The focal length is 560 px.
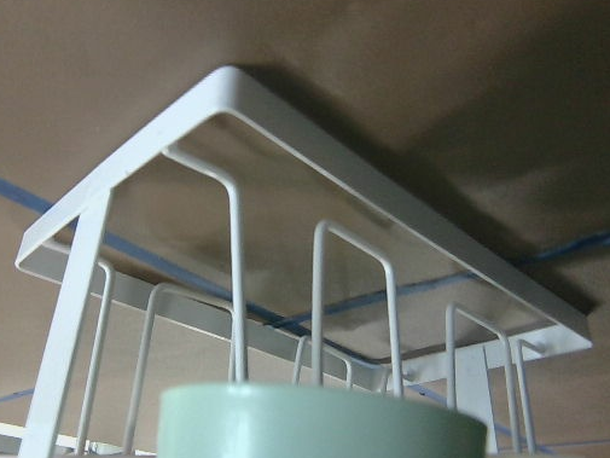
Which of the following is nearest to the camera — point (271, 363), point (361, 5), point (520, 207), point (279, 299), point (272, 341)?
point (361, 5)

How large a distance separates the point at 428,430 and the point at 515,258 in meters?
0.142

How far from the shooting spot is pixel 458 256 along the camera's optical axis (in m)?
0.202

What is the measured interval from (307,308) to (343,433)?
7.11 inches

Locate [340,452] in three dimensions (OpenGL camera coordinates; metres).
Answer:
(0.006, -0.038, -0.097)

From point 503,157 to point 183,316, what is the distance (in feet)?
0.521

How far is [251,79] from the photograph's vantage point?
0.145 m

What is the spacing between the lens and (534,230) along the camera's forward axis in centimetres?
21.1

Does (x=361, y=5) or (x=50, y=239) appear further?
(x=50, y=239)

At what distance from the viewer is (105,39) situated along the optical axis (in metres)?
0.136

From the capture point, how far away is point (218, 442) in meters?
0.101

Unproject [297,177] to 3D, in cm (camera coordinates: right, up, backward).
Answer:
(-0.2, 1.7, -18.4)

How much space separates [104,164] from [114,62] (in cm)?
4.2

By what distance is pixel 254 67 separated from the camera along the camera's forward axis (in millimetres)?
144

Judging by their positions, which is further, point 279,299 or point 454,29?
point 279,299

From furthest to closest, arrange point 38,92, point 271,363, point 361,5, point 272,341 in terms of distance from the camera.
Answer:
point 271,363
point 272,341
point 38,92
point 361,5

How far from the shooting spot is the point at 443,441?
0.343ft

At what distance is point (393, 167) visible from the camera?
0.180m

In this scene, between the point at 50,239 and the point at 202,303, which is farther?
the point at 202,303

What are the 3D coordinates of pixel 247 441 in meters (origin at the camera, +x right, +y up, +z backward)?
(-0.010, -0.038, -0.099)

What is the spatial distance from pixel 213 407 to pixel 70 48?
0.095 meters

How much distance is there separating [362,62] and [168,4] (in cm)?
4.9

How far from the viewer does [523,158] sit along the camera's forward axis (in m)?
0.175
